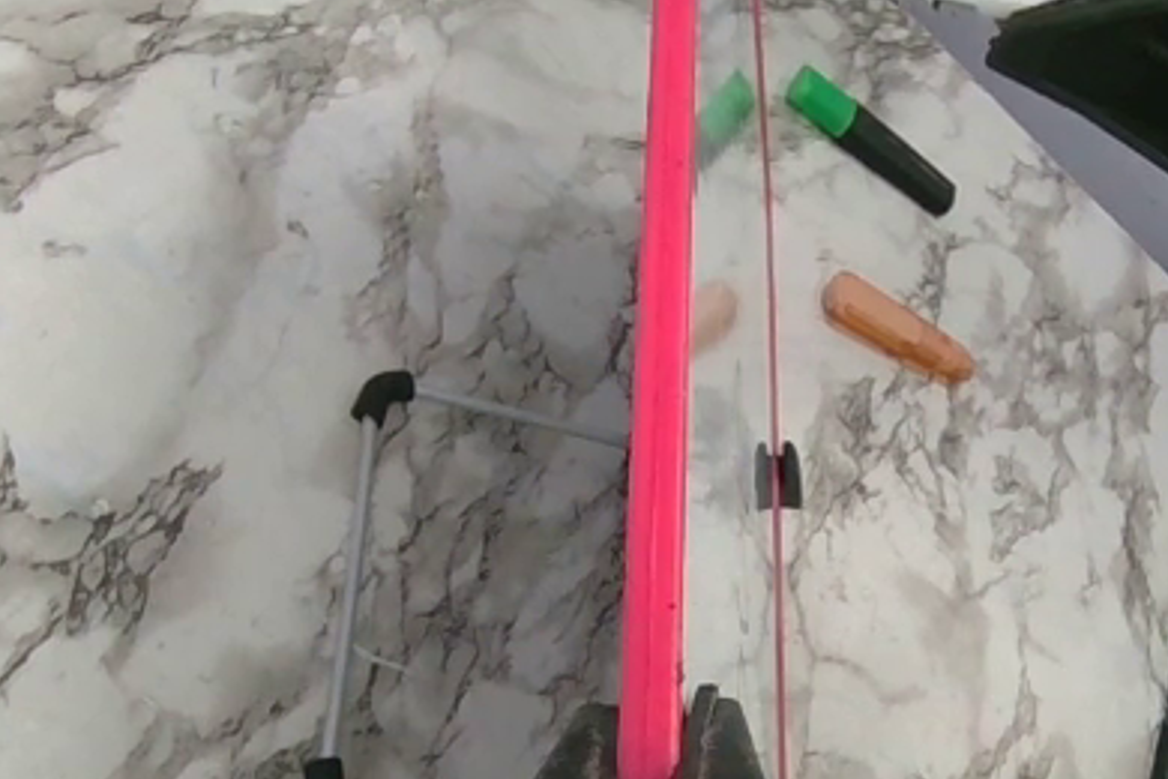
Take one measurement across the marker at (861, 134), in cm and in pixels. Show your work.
Real size ≈ 10.5 cm
Opposite edges: (795, 81), (951, 206)
Apparent size = √((951 − 795)² + (206 − 81)²) = 200 px
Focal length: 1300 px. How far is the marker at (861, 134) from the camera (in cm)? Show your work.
Depth = focal length × real size ÷ apparent size = 1300 × 10.5 ÷ 200 = 68.2 cm
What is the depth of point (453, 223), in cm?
48.4
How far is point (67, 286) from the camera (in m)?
0.384
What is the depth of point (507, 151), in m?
0.518
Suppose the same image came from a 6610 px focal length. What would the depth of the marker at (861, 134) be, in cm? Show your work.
Depth = focal length × real size ÷ apparent size = 6610 × 10.5 ÷ 200 = 347.0 cm
